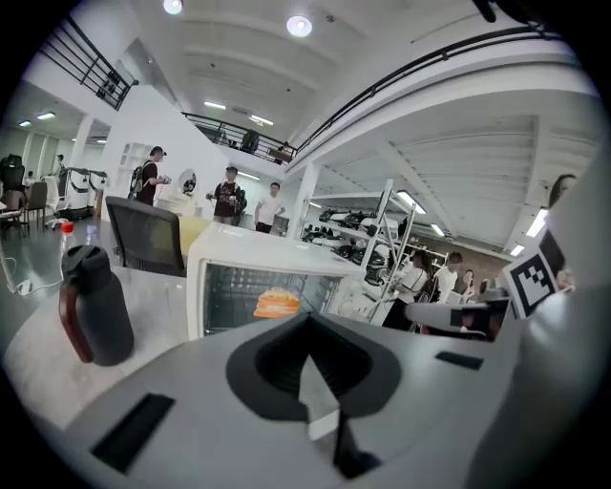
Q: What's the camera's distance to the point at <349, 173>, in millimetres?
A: 3568 mm or so.
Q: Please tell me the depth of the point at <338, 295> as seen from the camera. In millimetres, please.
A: The point at <338, 295> sits about 376 mm away.
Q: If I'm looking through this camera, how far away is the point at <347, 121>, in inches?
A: Roughly 68.6 in from the viewpoint.
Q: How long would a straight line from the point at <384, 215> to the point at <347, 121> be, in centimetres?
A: Straight line: 162.5 cm.
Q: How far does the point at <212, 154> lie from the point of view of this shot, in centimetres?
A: The depth is 280.7 cm.
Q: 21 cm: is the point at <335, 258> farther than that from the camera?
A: yes
